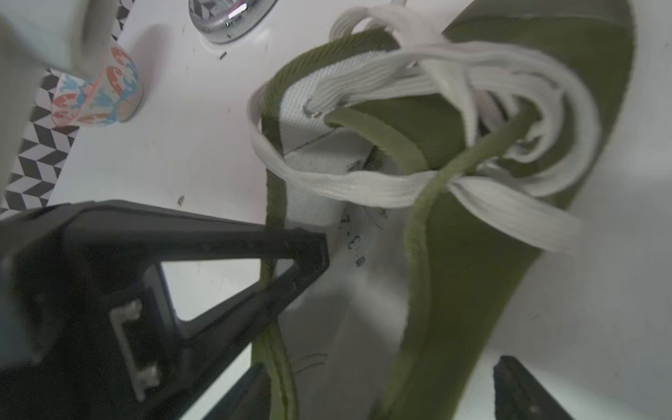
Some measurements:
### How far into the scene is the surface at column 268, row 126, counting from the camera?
12.8 centimeters.

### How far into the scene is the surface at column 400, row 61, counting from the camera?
11.1 centimeters.

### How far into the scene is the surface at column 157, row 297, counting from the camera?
10.4 centimeters.

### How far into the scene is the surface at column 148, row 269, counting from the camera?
10.1 centimeters.

